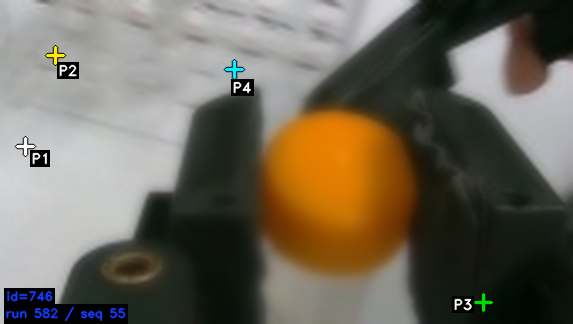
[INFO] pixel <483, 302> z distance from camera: 2.9 in
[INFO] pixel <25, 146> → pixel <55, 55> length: 1.8 in
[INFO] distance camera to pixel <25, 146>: 13.2 in
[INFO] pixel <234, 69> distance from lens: 13.2 in
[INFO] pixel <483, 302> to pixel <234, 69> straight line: 10.6 in
